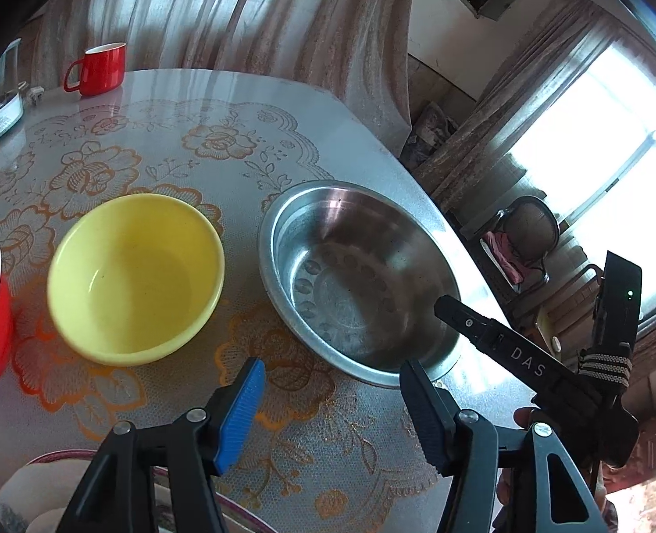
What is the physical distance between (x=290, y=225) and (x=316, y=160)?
186mm

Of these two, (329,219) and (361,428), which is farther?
(329,219)

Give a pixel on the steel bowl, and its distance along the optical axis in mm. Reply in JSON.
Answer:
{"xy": [360, 278], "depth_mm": 241}

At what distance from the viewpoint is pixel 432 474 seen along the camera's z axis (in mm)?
159

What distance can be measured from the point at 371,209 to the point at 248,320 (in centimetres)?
14.2

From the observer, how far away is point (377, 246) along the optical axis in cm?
24.7

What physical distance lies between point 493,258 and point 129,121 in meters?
1.815

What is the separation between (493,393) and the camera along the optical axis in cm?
24.2

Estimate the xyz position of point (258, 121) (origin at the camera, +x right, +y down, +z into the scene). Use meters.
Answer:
(-0.102, -0.217, 0.351)

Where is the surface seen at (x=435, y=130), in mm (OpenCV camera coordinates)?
(954, -1252, 2076)

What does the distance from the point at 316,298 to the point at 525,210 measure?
202.6 cm

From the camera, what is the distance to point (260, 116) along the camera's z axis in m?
0.364

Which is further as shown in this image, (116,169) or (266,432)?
(116,169)

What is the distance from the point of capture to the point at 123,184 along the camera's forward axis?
19.5cm

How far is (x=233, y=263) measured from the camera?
20.1 cm

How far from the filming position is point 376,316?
22.8 centimetres

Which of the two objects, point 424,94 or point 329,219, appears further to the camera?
point 424,94

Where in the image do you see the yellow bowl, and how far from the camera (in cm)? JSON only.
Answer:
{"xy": [135, 275], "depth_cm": 15.5}

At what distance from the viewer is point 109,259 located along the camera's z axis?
0.467 feet
